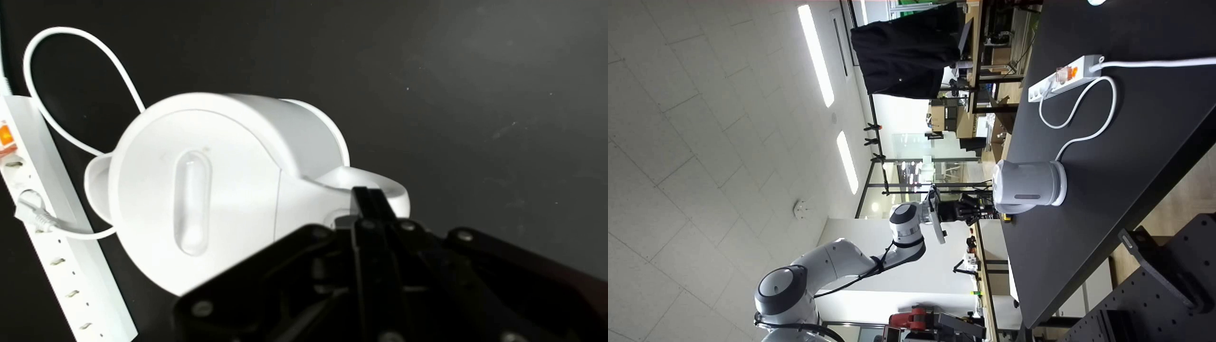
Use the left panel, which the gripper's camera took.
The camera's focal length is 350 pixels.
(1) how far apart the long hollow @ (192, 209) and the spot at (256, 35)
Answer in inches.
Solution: Around 8.9 inches.
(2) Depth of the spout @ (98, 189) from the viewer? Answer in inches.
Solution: Looks like 8.5 inches.
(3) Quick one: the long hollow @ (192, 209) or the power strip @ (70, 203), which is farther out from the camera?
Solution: The power strip is deeper.
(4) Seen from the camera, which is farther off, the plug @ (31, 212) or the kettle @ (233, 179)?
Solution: That would be the plug.
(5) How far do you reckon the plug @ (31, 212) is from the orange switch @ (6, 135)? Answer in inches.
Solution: The distance is about 3.8 inches.
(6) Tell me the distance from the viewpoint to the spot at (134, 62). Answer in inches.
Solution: Maybe 15.4 inches.
